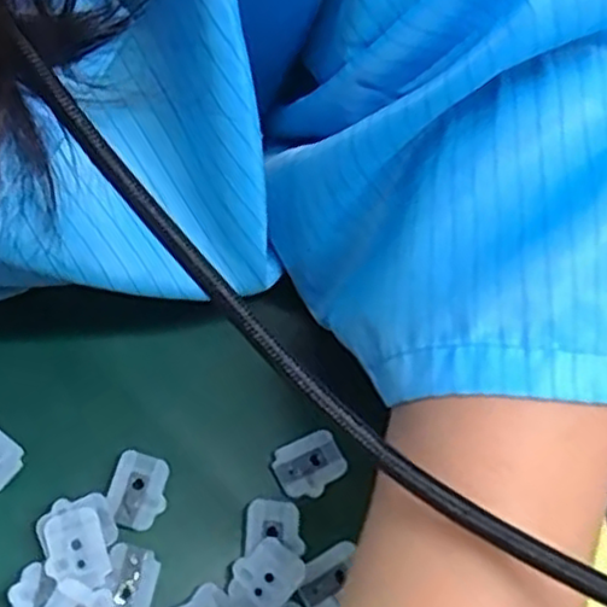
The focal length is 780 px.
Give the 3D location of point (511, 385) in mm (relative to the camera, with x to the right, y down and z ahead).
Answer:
(45, 18, 183)

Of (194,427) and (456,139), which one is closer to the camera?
(456,139)

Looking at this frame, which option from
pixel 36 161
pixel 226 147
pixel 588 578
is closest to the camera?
pixel 588 578

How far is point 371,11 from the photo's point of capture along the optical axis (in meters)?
0.202

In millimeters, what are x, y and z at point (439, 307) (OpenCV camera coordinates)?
(32, 0, 196)

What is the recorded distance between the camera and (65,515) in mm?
226

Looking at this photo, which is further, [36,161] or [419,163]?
[419,163]

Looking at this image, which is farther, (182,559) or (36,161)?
(182,559)

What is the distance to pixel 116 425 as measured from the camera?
0.250 metres

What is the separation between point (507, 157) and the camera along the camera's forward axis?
0.206 m

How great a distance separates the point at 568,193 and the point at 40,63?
12.8 cm

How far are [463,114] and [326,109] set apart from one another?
38 millimetres

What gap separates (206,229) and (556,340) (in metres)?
0.098

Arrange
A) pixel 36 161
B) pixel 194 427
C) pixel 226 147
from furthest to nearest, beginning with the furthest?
pixel 194 427 → pixel 226 147 → pixel 36 161

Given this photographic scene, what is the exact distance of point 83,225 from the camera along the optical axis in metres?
0.198

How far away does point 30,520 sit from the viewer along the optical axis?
9.05 inches

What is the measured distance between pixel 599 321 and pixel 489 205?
1.50 inches

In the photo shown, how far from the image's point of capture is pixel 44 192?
183 millimetres

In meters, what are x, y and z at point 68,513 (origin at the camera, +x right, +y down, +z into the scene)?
(-0.069, 0.061, 0.226)

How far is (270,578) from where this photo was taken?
0.757 feet

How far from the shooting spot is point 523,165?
204mm

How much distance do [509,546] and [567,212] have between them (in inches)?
3.16
